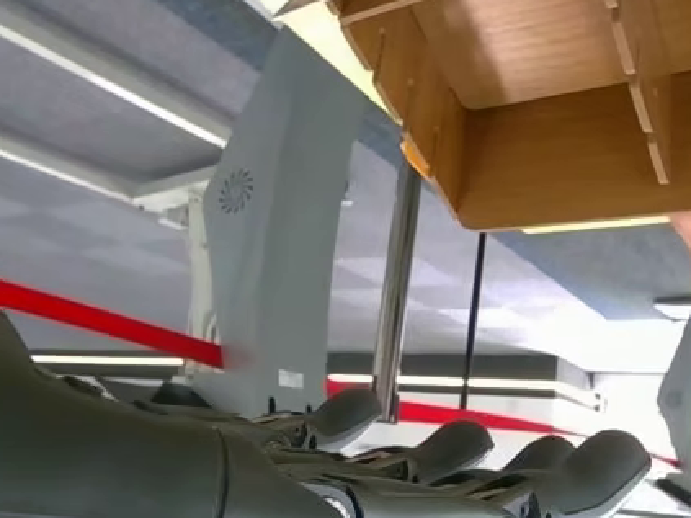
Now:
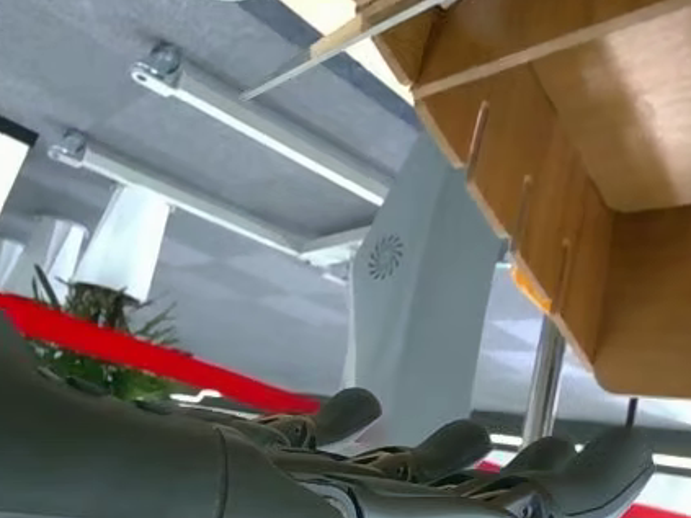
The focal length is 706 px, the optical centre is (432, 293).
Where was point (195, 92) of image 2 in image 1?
[8, 24]
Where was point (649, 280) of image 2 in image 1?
[492, 155]
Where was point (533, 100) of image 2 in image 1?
[411, 30]
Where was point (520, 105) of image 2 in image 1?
[404, 31]
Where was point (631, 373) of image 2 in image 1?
[484, 214]
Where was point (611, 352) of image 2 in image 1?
[469, 203]
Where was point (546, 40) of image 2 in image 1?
out of view
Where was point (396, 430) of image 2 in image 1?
[259, 355]
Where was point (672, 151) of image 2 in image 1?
[503, 65]
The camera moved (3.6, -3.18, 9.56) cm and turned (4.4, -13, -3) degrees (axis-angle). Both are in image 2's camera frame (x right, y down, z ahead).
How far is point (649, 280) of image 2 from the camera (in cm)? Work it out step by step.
Same point in image 1: (492, 155)
Lens distortion: small
Without the rotation = (492, 155) rotated by (-4.4, 13, 3) degrees = (664, 213)
Parallax in y = 213 − 280 = -67 px
Pixels from centre = 213 − 293 = -80 px
Depth = (focal length × move down − pixels from centre × move ahead) / parallax = (706 × (-3.18) − (-80) × 9.56) / (-67) = (-2245.08 − (-764.8)) / (-67) = -1480.28 / (-67) = 22.1 cm
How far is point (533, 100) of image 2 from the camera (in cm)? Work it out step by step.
Same point in image 1: (411, 30)
Lens distortion: small
Without the rotation = (411, 30) rotated by (-4.4, 13, 3) degrees = (584, 89)
Parallax in x = 584 − 533 = 51 px
Pixels from centre = 584 − 432 = 152 px
Depth = (focal length × move right − pixels from centre × move ahead) / parallax = (706 × 3.6 − 152 × 9.56) / 51 = (2541.6 − 1453.12) / 51 = 1088.48 / 51 = 21.3 cm
